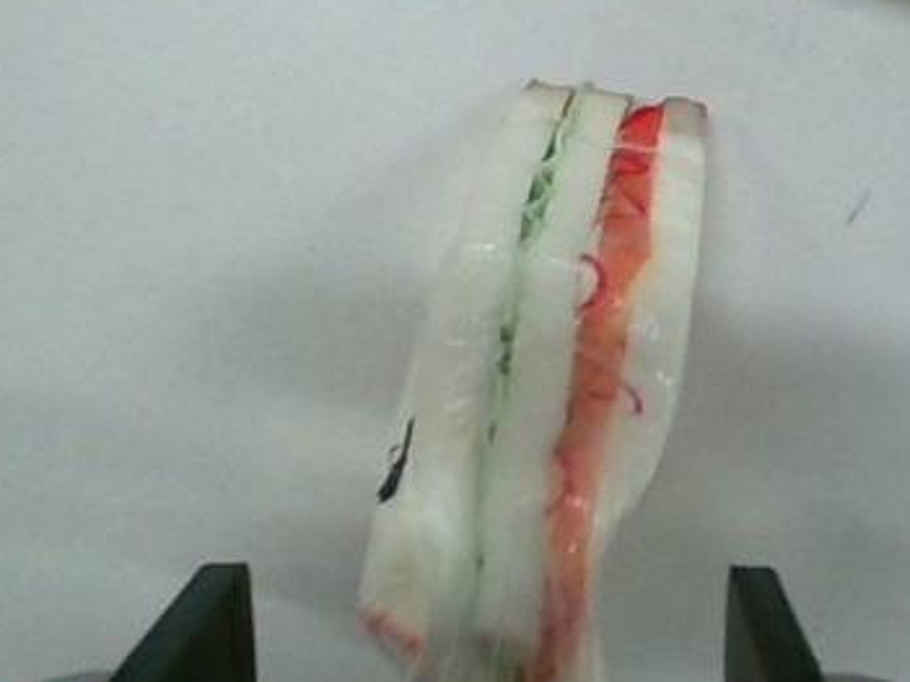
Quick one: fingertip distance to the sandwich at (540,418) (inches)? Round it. about 2 inches
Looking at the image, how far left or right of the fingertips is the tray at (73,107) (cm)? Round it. 11 centimeters to the left
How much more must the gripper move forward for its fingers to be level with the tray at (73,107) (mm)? about 99 millimeters
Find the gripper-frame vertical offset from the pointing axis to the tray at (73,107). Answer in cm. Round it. 8 centimeters up
